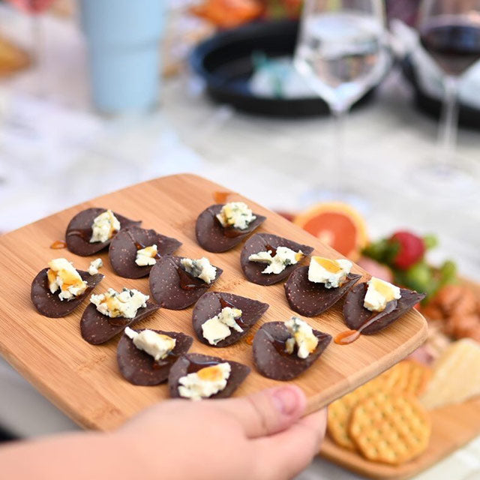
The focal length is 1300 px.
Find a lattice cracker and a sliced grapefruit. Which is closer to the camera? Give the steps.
Lattice cracker: pixel (390, 427), depth ≈ 99.0 cm
Sliced grapefruit: pixel (336, 227), depth ≈ 118.5 cm
Compare the depths: 99.0 < 118.5
Closer to the camera: lattice cracker
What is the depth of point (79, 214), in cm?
96.2
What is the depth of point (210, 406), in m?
0.79
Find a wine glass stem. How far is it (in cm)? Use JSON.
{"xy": [448, 124], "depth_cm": 134.0}
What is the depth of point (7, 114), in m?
1.48
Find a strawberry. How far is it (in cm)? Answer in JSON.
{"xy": [407, 249], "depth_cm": 114.9}
